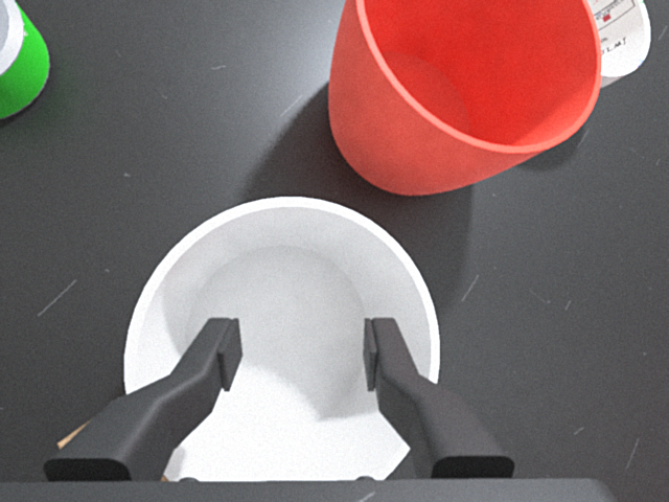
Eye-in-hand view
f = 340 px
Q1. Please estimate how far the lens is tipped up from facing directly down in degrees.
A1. 17

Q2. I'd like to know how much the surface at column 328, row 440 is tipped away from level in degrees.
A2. 85

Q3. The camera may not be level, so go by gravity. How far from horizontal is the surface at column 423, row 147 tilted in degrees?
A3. 89

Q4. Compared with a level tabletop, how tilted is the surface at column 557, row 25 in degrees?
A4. 89

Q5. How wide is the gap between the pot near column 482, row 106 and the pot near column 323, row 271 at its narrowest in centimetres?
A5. 5.1

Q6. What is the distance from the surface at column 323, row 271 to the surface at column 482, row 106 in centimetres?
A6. 19.3

